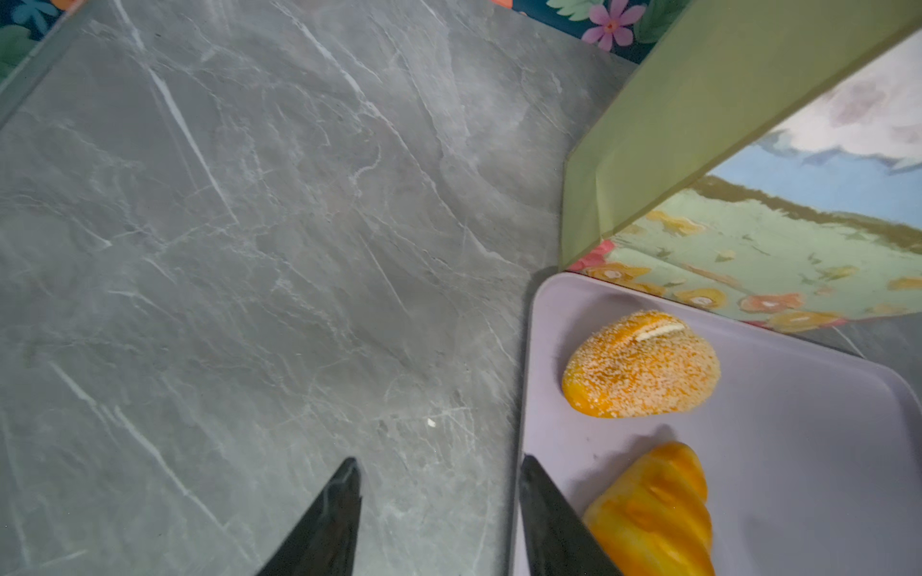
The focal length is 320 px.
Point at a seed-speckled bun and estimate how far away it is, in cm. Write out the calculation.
Position in the image: (641, 366)
Edge pixels: (563, 373), (715, 354)
Span in the image = sqrt((715 - 563)^2 + (373 - 354)^2) = 153 px
Actual span: about 9.7 cm
Depth = focal length * actual span / span in the image = 320 * 9.7 / 153 = 20.3 cm
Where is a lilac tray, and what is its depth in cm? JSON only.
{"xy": [798, 449], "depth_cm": 25.8}
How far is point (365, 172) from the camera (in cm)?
24.7
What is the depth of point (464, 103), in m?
0.29
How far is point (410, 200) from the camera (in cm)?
24.9
